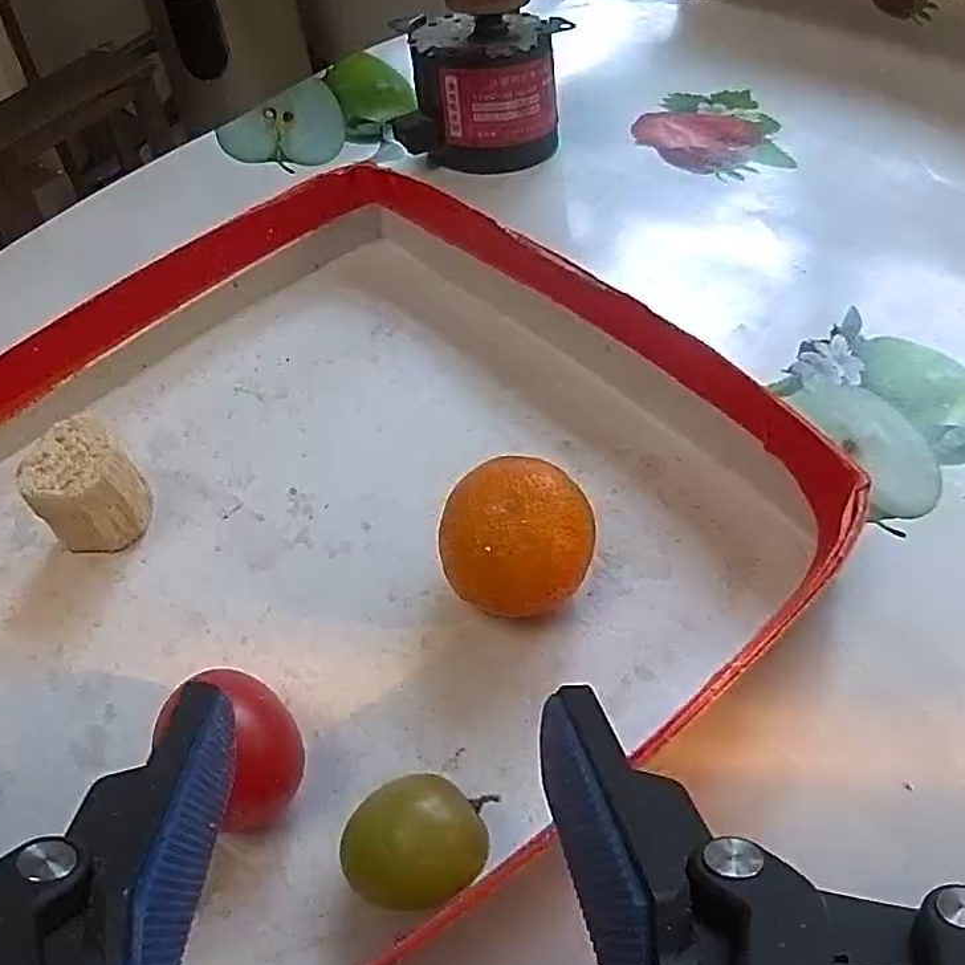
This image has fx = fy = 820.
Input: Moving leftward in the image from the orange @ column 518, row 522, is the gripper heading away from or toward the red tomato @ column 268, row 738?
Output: toward
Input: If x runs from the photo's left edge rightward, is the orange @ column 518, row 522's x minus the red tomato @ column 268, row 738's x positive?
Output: yes
